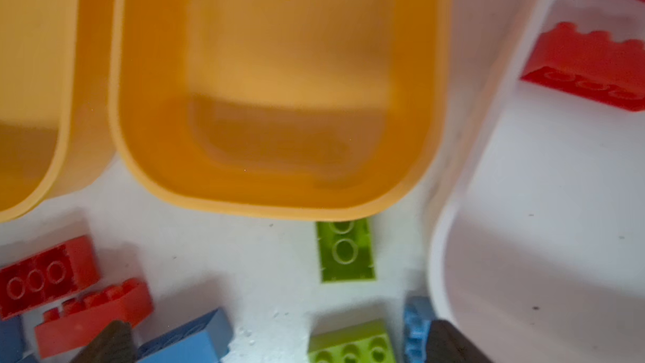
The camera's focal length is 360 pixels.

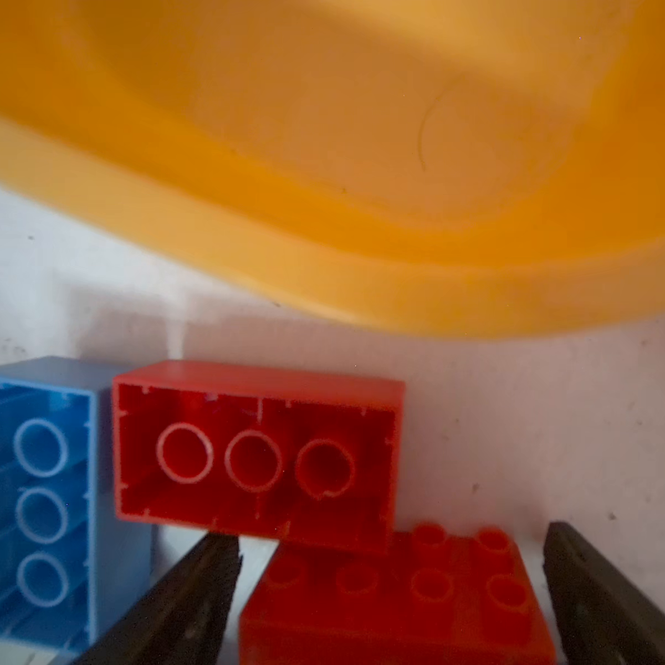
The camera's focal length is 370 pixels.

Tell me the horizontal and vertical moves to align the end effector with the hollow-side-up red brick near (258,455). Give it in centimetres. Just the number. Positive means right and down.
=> [-2.9, -2.3]
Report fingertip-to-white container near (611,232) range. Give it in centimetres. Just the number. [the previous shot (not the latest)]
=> 21.4
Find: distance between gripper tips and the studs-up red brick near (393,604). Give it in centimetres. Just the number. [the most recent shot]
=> 1.6
